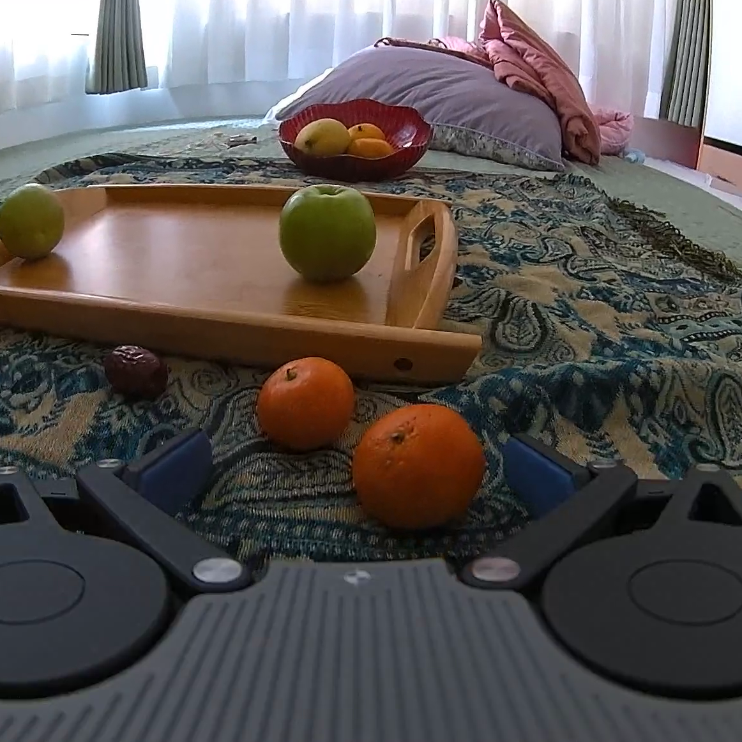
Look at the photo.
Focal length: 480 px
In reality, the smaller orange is 3.5 centimeters wide.
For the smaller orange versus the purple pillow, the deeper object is the purple pillow.
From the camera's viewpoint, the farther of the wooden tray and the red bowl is the red bowl.
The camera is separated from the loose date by 18.1 centimeters.
